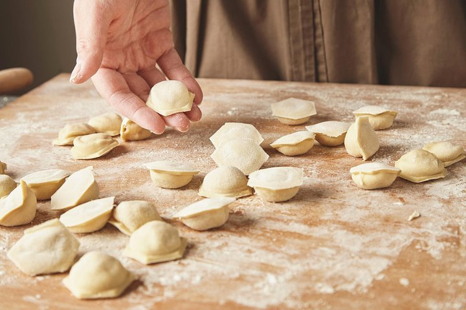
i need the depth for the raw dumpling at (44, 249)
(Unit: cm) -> Around 45.1 centimetres
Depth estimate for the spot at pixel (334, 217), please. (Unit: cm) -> Around 49.7 centimetres
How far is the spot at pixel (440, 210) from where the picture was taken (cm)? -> Around 50.2 centimetres
